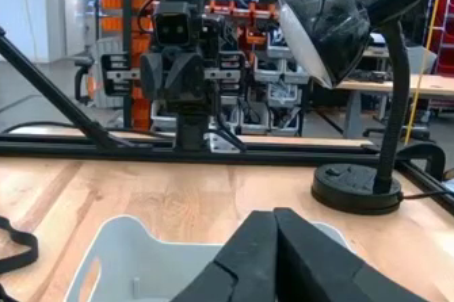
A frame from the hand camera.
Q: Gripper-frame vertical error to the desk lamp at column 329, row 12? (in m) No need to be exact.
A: You need 0.03 meters up.
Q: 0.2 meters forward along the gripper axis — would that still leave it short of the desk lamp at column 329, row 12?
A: yes
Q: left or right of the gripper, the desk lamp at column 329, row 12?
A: That's right.
